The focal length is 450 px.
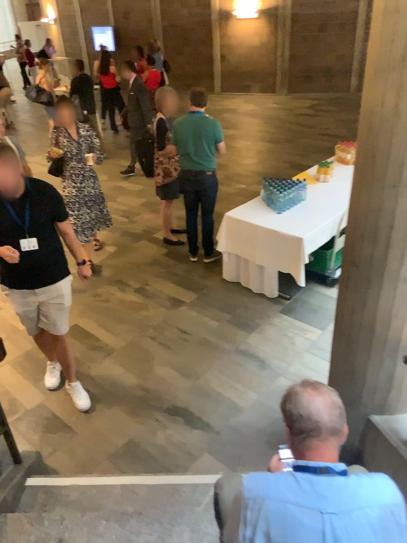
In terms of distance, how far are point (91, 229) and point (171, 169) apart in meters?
1.12

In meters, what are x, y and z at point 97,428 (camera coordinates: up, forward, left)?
(-1.11, 3.06, 0.72)

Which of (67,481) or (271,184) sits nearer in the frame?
(67,481)

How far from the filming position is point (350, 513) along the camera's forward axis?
3.89 feet

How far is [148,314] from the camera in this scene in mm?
4160

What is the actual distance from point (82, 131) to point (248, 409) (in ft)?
10.4

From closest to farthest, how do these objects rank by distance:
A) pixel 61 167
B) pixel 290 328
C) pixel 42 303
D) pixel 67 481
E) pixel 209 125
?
pixel 67 481 → pixel 42 303 → pixel 290 328 → pixel 209 125 → pixel 61 167

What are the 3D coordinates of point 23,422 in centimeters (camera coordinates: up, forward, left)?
(-108, 311, 124)

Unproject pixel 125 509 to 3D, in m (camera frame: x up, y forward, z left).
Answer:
(-1.26, 2.32, 0.40)

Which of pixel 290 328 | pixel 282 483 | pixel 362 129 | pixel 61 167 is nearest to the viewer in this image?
pixel 282 483

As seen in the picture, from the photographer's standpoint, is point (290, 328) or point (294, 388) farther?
point (290, 328)

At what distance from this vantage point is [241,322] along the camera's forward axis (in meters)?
3.99

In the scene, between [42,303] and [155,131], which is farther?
[155,131]

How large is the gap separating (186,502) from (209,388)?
3.40 ft

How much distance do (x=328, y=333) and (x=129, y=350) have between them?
5.51 feet

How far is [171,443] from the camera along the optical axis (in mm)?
2928

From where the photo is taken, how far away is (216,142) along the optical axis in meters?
4.35

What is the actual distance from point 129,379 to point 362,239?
2.15 meters

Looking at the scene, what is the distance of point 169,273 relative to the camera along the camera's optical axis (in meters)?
4.76

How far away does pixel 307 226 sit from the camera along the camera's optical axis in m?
3.94

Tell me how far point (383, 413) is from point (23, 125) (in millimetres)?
3840

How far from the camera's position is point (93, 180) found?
15.8 feet

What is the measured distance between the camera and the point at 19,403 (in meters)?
3.29
